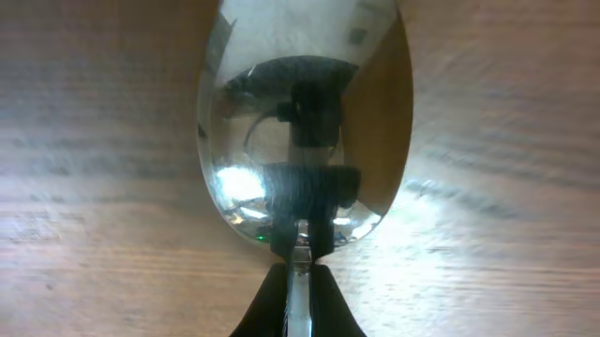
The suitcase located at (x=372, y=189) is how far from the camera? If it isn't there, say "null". null
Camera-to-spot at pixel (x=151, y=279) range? 10.6 cm.
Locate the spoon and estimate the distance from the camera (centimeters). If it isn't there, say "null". (x=305, y=111), 7.0 cm
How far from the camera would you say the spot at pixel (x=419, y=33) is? 6.8 cm.
